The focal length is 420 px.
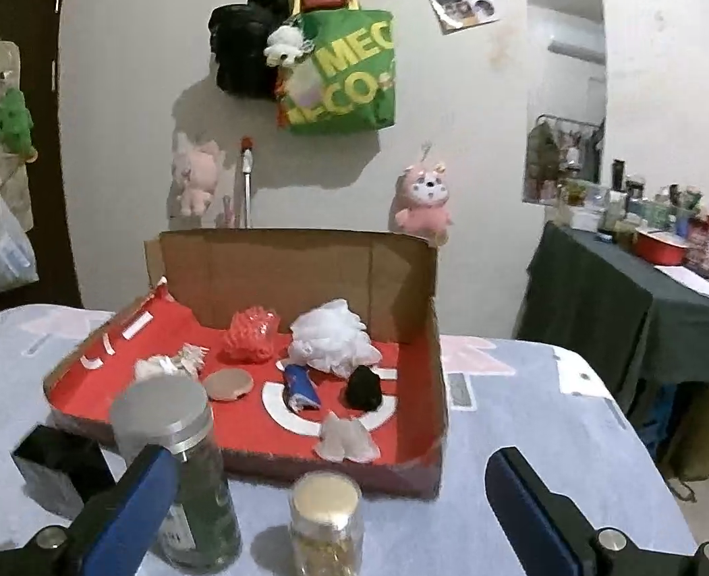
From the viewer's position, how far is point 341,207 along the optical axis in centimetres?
135.9

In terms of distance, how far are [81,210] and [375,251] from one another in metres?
1.509

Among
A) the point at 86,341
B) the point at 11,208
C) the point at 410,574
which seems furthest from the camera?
the point at 11,208

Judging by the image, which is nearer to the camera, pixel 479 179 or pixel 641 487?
pixel 641 487

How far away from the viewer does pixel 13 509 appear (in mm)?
220

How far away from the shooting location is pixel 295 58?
994 millimetres

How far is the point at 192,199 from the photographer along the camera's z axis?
1.278 meters

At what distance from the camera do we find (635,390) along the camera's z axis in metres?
0.718

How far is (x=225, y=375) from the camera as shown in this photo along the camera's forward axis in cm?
41.3

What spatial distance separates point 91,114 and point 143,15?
0.440 metres

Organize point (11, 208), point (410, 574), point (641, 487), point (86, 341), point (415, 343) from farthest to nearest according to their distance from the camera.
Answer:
point (11, 208), point (415, 343), point (86, 341), point (641, 487), point (410, 574)

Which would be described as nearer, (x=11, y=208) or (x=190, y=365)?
(x=190, y=365)

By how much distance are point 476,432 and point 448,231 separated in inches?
41.82

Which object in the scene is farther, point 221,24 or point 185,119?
point 185,119

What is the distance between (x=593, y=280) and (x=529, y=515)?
1021mm

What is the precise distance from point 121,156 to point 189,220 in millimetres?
387

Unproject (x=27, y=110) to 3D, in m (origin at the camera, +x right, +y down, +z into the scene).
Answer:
(-1.093, -0.656, 1.003)

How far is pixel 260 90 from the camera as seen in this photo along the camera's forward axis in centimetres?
112.0

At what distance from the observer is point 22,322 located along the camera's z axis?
52.8cm

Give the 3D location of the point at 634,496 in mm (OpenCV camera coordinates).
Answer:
(251, 172, 270)

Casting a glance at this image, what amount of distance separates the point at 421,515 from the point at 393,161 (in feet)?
3.855

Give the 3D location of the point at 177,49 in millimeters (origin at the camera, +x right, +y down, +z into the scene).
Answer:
(-597, -860, 1195)

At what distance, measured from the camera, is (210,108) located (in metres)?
1.268
